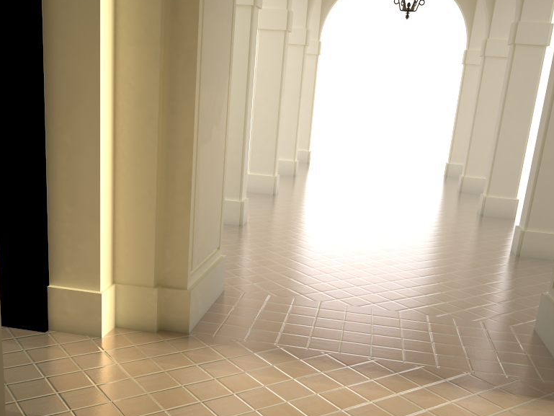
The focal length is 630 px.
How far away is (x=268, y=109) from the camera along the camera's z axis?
1461cm

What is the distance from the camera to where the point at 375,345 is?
6.05 meters

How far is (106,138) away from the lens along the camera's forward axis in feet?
18.1

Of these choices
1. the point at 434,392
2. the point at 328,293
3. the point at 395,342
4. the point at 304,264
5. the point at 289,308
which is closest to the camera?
the point at 434,392

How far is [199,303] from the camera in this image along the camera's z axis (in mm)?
6250

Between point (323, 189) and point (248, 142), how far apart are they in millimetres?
5381

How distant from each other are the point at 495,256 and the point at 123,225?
22.1 ft

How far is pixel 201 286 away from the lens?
6272mm

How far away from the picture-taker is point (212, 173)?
21.4 ft

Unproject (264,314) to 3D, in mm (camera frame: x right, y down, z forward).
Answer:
(-130, 1138, 6664)

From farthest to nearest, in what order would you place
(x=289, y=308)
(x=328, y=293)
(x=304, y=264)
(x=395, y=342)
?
(x=304, y=264)
(x=328, y=293)
(x=289, y=308)
(x=395, y=342)

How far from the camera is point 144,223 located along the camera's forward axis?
19.0 ft

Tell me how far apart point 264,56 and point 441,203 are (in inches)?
215

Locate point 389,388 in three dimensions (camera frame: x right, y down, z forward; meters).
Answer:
(0.94, 1.49, 5.14)

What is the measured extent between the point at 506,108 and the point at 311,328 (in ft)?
30.6

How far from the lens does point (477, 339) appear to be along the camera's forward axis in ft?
21.2

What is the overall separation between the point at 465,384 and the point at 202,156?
10.3 feet

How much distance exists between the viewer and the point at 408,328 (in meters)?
6.62

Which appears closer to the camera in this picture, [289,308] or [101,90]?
[101,90]

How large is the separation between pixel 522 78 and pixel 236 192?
6.79 metres

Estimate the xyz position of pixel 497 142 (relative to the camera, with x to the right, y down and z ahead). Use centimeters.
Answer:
(472, -137, 1403)

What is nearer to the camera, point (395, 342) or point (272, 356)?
point (272, 356)

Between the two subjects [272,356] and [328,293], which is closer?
[272,356]
